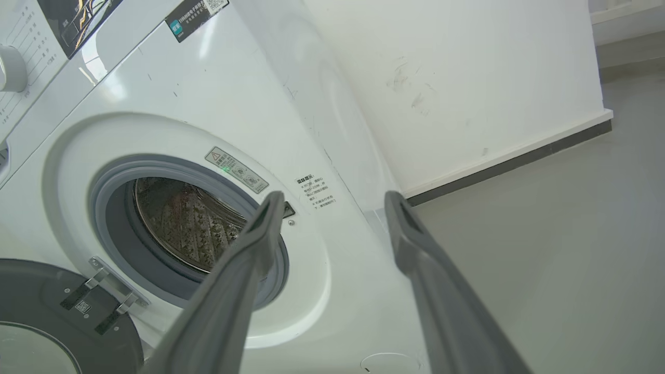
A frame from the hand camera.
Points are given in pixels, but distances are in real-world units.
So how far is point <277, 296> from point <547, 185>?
83.9 centimeters
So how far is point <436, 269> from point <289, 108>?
23.2 centimeters
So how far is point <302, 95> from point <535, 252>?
68.7 centimeters
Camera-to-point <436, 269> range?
7.7 centimeters
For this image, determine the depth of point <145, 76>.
27.2 centimeters
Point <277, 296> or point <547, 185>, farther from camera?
Point <547, 185>
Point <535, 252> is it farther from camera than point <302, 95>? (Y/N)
Y
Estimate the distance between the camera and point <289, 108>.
27.0 centimeters
